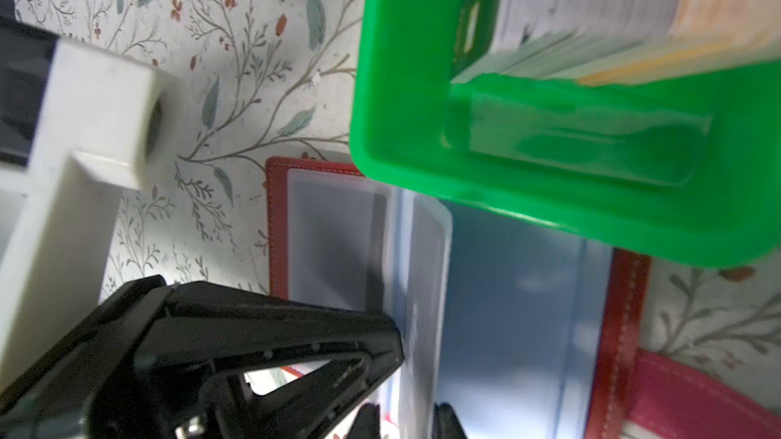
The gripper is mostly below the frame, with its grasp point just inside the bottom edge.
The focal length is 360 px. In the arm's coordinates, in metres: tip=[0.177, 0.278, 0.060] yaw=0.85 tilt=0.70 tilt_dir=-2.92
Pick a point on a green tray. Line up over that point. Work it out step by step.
Green tray: at (578, 216)
Spot straight below the gripper: (426, 401)
Error right in the picture ≈ 0.040 m
Error up in the picture ≈ 0.052 m
Picture right, in the arm's axes = (cos(yaw), sin(yaw)) = (cos(0.85), sin(0.85)) = (0.660, 0.751)
Picture up, in the arm's axes = (-sin(yaw), cos(yaw)) = (-0.751, 0.660)
Move = error right × picture right + error up × picture up = 0.040 × (0.660, 0.751) + 0.052 × (-0.751, 0.660) = (-0.013, 0.064) m
Target = tip + move = (0.177, 0.278) + (-0.013, 0.064) = (0.164, 0.342) m
Length of the move = √((-0.013)² + 0.064²) = 0.065 m
Lined up before the move (within 0.02 m)? 0.065 ≥ 0.02, so no
